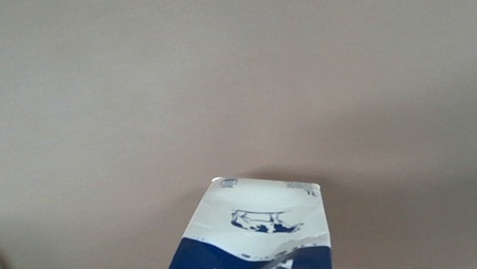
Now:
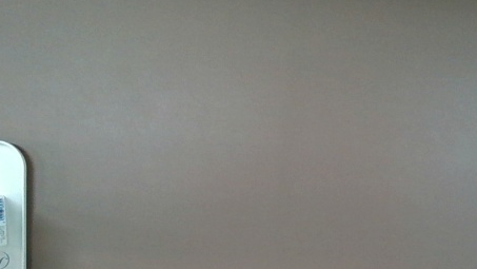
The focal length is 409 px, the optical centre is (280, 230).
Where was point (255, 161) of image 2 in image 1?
[350, 129]
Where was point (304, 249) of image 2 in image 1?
[469, 241]
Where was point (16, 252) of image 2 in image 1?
out of view
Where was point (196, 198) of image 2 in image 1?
hidden
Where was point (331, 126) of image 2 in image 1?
[471, 14]
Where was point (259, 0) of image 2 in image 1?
out of view
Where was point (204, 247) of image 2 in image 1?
out of view
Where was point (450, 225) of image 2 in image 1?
out of view
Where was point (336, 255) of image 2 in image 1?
out of view
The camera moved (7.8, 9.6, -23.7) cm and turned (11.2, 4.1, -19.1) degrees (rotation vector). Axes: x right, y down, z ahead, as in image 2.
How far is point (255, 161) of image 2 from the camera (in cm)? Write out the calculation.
Match in image 1: (350, 129)
Lens distortion: small
Without the rotation = (350, 129) rotated by (-11.2, -4.1, 19.1) degrees = (335, 233)
Disparity in x = 335 − 255 = 80 px
Pixels from centre = 335 − 280 = 55 px
Depth = (focal length × move right − pixels from centre × move ahead) ÷ disparity = (409 × 7.8 − 55 × (-23.7)) ÷ 80 = (3190.2 − (-1303.5)) ÷ 80 = 4493.7 ÷ 80 = 56.2 cm
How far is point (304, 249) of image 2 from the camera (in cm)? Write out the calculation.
Match in image 1: (469, 241)
Lens distortion: small
Without the rotation = (469, 241) rotated by (-11.2, -4.1, 19.1) degrees = (414, 377)
Disparity in y = 377 − 249 = 128 px
Pixels from centre = 377 − 230 = 147 px
Depth = (focal length × move down − pixels from centre × move ahead) ÷ disparity = (409 × 9.6 − 147 × (-23.7)) ÷ 128 = (3926.4 − (-3483.9)) ÷ 128 = 7410.3 ÷ 128 = 57.9 cm
